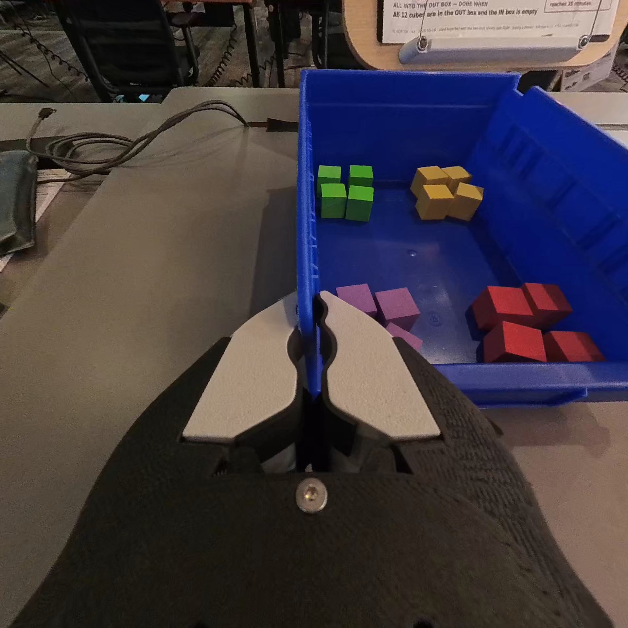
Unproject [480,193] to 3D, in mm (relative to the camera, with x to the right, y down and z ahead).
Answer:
(169, -122, 267)

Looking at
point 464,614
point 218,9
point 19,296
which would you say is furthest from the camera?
point 218,9

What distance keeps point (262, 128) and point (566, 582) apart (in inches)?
20.07

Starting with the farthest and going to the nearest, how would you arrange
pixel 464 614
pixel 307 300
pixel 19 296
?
pixel 19 296
pixel 307 300
pixel 464 614

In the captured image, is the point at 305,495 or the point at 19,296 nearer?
the point at 305,495

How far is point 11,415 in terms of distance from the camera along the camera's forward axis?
167 millimetres

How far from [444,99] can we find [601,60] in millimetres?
2895

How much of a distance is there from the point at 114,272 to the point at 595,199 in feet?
1.247

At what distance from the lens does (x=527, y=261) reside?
0.230 m

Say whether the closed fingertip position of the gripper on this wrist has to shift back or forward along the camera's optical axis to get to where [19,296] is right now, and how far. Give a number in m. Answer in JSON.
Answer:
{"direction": "forward", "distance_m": 0.075}

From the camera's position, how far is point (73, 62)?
8.947ft

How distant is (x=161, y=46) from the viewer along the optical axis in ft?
4.530

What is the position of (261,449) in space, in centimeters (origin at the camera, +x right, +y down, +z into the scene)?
(-1.3, 3.5, 6.8)

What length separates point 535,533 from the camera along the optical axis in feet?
0.156

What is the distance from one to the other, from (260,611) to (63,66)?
14.659 feet

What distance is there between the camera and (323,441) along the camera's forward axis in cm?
15.4

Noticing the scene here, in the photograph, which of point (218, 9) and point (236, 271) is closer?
point (236, 271)

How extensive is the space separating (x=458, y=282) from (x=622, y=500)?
0.166 m

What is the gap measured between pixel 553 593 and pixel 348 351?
62mm

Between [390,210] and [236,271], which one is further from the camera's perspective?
[390,210]

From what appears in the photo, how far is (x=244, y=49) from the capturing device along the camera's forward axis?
2885mm

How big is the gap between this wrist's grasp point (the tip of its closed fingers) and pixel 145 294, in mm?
163

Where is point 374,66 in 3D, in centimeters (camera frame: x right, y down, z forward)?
(6.6, -27.2, 29.0)

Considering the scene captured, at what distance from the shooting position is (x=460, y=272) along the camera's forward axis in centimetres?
24.4

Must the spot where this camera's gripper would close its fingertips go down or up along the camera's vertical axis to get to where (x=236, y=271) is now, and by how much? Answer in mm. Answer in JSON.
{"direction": "up", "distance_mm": 29}

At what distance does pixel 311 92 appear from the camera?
0.840 ft

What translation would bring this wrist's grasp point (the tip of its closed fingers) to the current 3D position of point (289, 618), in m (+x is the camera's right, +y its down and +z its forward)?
(-0.003, 0.052, -0.107)
